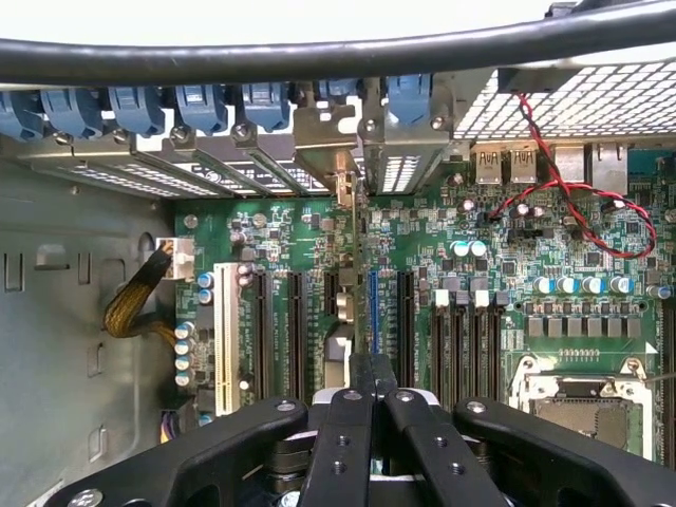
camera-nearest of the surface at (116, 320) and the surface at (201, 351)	The surface at (116, 320).
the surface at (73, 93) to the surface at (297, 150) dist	6.7 cm.
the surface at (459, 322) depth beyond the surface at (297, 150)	9.6 cm.
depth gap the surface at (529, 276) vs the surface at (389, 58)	14.5 cm.
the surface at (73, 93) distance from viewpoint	11.9 cm.
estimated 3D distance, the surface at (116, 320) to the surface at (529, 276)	21.0 cm.
